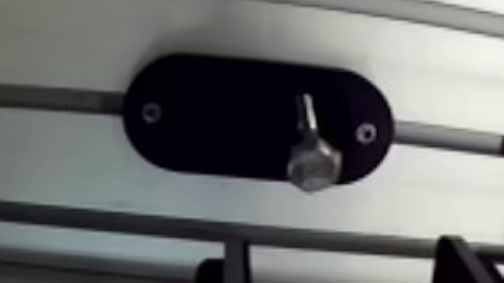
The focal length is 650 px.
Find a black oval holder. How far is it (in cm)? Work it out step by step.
Location: (211, 106)
Edge pixels: (122, 107), (392, 132)
Size in pixels = sqrt((392 - 122)**2 + (132 - 107)**2) = 271 px
Actual size ~ 10.4 cm
Depth = focal length * actual size / size in pixels = 650 * 10.4 / 271 = 24.9 cm
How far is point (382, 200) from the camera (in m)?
0.263
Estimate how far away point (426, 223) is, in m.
0.266
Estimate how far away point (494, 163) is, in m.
0.258
